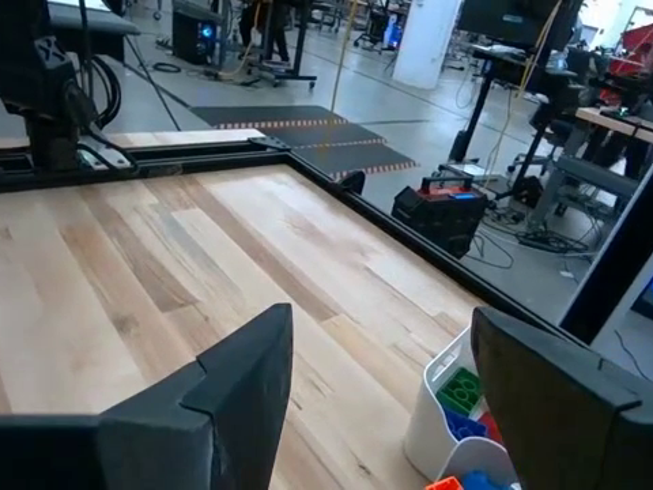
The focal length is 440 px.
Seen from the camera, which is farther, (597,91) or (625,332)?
(597,91)

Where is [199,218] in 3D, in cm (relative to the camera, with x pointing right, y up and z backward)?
(-17.1, 3.6, -60.5)

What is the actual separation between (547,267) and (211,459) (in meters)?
2.811

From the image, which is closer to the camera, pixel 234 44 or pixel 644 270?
pixel 644 270

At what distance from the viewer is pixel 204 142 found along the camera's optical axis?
80.9 cm

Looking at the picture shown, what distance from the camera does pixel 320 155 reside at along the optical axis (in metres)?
3.252

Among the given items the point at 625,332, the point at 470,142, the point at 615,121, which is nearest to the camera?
the point at 625,332

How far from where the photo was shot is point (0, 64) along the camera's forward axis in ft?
1.688

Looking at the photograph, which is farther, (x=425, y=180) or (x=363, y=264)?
(x=425, y=180)

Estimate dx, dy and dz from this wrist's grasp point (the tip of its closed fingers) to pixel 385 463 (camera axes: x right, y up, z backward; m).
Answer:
(0.032, -0.154, -0.238)

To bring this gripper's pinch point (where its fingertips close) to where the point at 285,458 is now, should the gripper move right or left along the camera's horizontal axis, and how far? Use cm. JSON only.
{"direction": "left", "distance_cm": 4.6}

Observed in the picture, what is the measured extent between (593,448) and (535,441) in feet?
0.055

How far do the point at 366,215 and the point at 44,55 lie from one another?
462 millimetres

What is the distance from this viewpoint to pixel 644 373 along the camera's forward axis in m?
1.834

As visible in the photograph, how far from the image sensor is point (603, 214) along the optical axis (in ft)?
9.441

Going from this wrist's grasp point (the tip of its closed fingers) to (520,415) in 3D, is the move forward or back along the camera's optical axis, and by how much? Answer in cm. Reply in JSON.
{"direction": "back", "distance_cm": 2.7}

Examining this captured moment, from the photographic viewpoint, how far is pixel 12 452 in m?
0.037

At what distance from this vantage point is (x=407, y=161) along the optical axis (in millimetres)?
3542

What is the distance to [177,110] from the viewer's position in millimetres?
3467

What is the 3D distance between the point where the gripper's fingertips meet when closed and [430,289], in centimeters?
48.0

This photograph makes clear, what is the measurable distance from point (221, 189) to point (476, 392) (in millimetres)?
473

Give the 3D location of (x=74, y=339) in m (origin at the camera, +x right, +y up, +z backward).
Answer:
(-0.219, -0.082, -0.392)

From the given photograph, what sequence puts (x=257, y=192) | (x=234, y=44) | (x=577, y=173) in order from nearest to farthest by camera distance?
(x=257, y=192) < (x=577, y=173) < (x=234, y=44)

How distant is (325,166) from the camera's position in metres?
3.105

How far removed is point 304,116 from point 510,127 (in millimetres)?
1810

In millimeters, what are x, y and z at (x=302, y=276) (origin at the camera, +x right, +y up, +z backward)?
(-28, -39, -538)

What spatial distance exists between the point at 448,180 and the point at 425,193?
0.932ft
